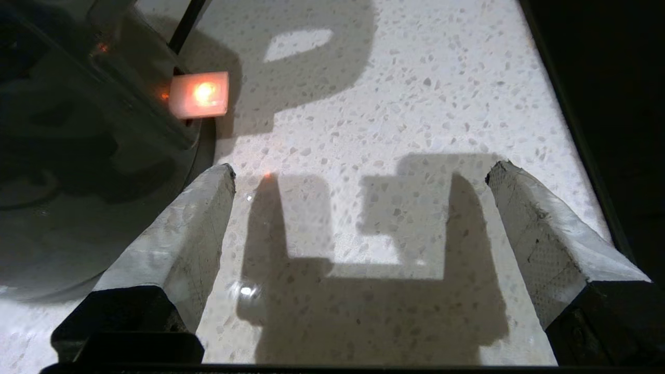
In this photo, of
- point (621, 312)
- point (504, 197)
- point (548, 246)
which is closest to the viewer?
point (621, 312)

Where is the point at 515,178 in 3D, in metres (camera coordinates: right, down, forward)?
(0.056, -0.004, 0.103)

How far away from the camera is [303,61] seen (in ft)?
0.61

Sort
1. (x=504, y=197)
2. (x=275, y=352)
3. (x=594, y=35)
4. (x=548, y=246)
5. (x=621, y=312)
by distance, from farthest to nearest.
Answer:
(x=594, y=35) → (x=275, y=352) → (x=504, y=197) → (x=548, y=246) → (x=621, y=312)

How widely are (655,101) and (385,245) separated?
0.14 m

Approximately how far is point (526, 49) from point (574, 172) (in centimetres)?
7.1

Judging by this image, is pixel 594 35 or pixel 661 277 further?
pixel 594 35

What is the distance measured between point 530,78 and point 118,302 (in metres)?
0.19

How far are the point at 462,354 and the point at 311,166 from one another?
0.10m

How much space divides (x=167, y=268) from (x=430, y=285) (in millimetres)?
101

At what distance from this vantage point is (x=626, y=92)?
0.15 meters

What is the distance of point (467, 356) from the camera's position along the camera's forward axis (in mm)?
127

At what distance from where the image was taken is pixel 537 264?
8.9 centimetres

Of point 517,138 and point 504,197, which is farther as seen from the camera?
point 517,138

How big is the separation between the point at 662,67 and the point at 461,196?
114mm

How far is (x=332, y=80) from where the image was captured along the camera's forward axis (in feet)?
0.58

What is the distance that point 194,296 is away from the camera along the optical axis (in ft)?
0.29

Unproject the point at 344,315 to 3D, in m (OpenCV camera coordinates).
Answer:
(0.005, 0.050, 0.138)

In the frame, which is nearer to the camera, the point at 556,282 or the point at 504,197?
the point at 556,282

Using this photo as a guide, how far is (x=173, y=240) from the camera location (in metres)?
0.08

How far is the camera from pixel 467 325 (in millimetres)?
130

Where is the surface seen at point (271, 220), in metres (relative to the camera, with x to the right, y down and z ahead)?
(-0.028, 0.013, 0.155)

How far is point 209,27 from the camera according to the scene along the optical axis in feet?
0.66
